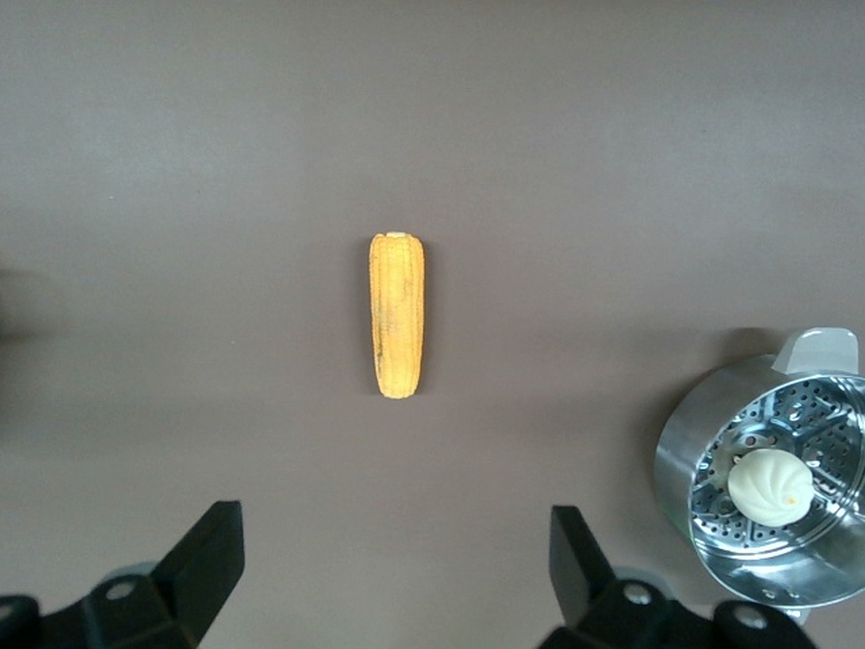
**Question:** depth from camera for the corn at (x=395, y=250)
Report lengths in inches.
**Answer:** 18.3 inches or so.

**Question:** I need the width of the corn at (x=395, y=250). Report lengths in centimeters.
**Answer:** Somewhere near 4.7 centimeters.

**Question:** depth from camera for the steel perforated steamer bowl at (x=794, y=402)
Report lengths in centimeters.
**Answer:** The depth is 53.5 centimeters.

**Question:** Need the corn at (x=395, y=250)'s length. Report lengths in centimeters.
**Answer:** It comes to about 15.4 centimeters.

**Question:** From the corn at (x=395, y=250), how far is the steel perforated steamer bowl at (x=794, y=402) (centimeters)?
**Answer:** 43.6 centimeters or so.

